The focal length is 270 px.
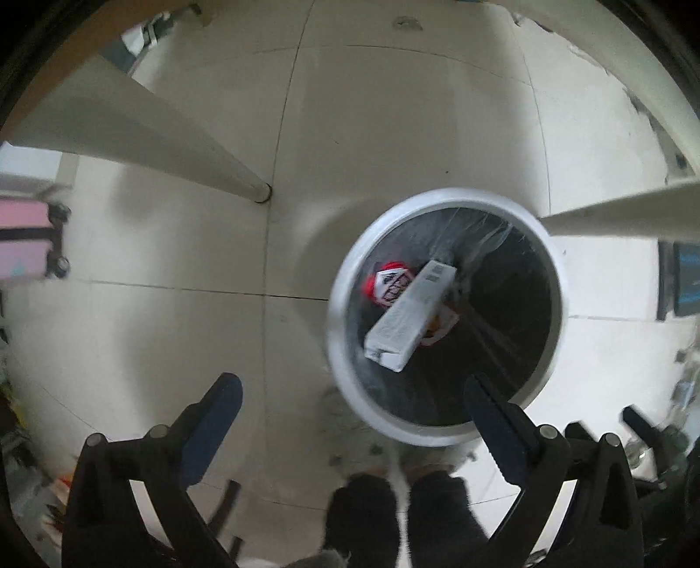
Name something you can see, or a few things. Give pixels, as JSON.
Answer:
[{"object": "red snack wrapper", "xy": [387, 282]}, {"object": "round white trash bin", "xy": [341, 323]}, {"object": "long white box", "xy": [411, 315]}, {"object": "pink case", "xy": [26, 245]}]

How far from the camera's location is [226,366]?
36.6 cm
